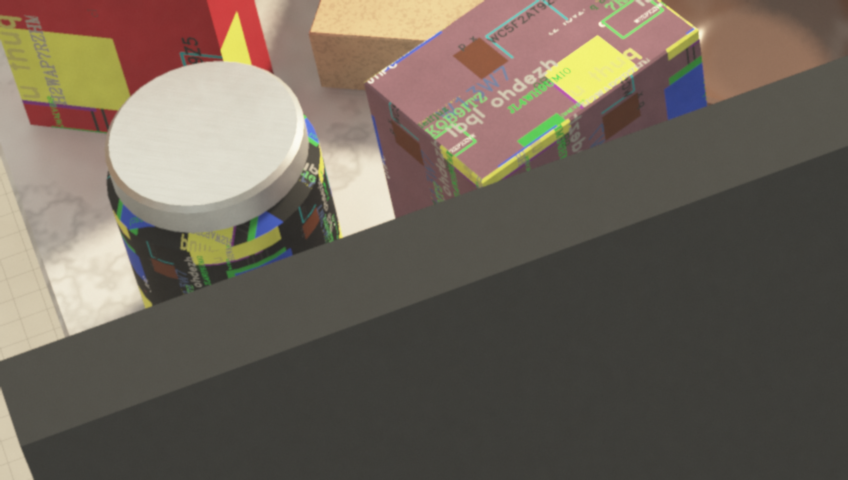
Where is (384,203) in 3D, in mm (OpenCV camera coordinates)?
(-16, -15, 1312)

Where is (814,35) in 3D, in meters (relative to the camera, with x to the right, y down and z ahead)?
(0.161, -0.084, 1.330)

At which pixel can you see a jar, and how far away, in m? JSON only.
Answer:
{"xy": [214, 178], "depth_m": 1.179}

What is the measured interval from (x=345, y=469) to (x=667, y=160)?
8.2 cm

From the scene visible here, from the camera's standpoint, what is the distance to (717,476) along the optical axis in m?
0.632

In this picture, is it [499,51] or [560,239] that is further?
[499,51]

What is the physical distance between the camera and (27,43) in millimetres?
1325

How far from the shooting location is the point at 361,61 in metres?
1.337

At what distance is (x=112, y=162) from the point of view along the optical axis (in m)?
1.191

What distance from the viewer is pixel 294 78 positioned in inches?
53.70

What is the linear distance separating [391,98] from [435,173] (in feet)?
0.098

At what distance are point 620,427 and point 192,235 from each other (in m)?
0.587

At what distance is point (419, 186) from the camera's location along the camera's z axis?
1133 millimetres

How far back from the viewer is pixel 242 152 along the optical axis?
118.5 cm

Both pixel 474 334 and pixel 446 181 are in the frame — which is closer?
pixel 474 334

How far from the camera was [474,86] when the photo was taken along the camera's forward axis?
110.9 centimetres

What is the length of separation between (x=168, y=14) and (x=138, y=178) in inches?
4.81

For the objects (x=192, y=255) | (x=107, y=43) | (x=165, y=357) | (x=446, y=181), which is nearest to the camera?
(x=165, y=357)
